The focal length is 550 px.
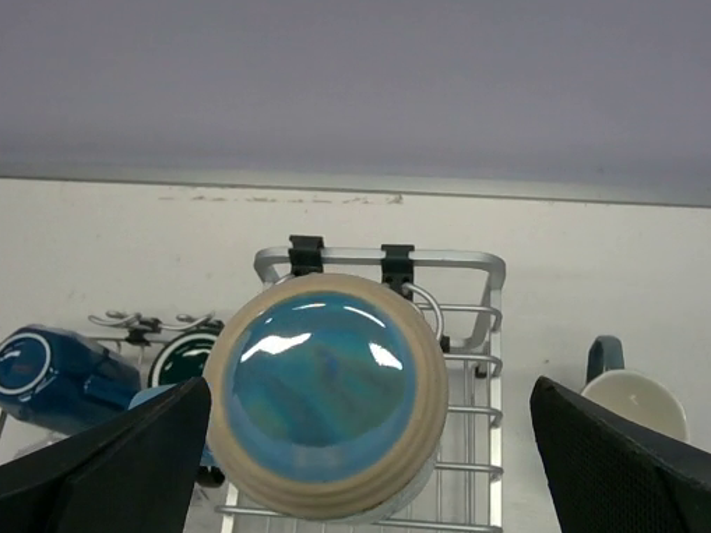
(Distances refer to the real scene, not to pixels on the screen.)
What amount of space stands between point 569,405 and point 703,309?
523 mm

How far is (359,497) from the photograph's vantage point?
16.4 cm

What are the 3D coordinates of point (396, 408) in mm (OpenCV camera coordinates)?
(13, 45, 172)

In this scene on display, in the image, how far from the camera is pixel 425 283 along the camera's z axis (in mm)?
577

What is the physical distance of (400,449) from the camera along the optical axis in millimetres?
167

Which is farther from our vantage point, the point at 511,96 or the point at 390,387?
the point at 511,96

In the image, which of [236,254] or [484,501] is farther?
[236,254]

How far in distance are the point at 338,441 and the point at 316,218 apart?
473mm

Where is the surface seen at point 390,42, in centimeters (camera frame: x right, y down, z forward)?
(3.1, -19.5, 49.1)

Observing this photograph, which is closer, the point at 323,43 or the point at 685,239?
the point at 323,43

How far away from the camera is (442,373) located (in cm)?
17.9

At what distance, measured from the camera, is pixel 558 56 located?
48.1cm

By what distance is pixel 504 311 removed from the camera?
556 mm

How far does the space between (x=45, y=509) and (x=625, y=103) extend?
0.57m

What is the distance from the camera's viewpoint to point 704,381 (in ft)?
1.66

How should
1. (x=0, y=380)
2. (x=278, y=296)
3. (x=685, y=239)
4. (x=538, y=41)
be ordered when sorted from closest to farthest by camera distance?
(x=278, y=296) → (x=0, y=380) → (x=538, y=41) → (x=685, y=239)

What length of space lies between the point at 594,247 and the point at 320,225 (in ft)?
0.98

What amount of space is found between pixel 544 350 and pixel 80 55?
53.8cm

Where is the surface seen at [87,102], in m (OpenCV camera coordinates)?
(-0.291, -0.177, 0.611)

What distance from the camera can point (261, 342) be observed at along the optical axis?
18.4cm

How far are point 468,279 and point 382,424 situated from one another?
0.42 m

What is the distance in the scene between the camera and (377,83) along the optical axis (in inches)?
21.07

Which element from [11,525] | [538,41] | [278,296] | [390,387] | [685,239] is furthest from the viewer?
[685,239]
